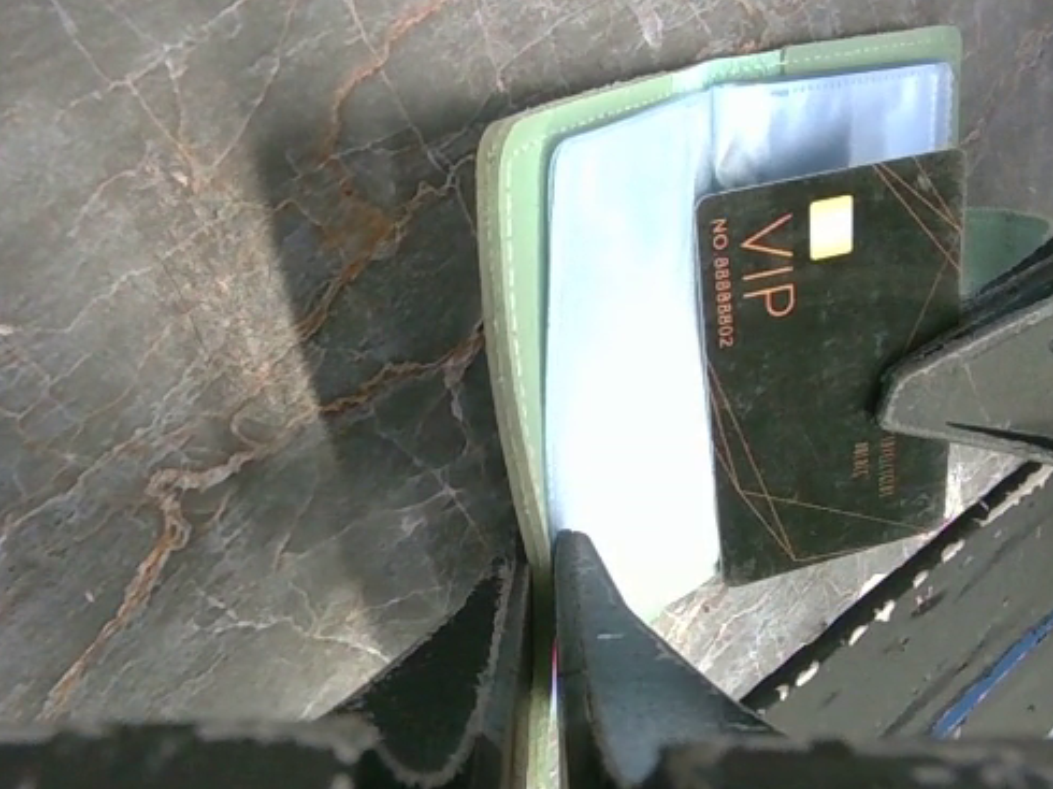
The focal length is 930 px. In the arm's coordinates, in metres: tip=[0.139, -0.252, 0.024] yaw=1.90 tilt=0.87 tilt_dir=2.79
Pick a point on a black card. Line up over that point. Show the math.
Black card: at (832, 248)
Where the gripper would land: (480, 525)
Gap right in the picture ≈ 0.066 m
Gap up in the picture ≈ 0.046 m
Picture right, in the arm's axes = (cos(yaw), sin(yaw)) = (cos(1.90), sin(1.90)) = (-0.323, 0.946)
Picture up, in the arm's axes = (-sin(yaw), cos(yaw)) = (-0.946, -0.323)
Move = gap right * picture right + gap up * picture up = 0.066 * (-0.323, 0.946) + 0.046 * (-0.946, -0.323) = (-0.065, 0.048) m
Goal = tip + move = (0.139, -0.252) + (-0.065, 0.048) = (0.074, -0.204) m
Distance to move = sqrt((-0.065)^2 + 0.048^2) = 0.081 m
Lined up before moving (within 0.02 m)? 0.081 >= 0.02, so no
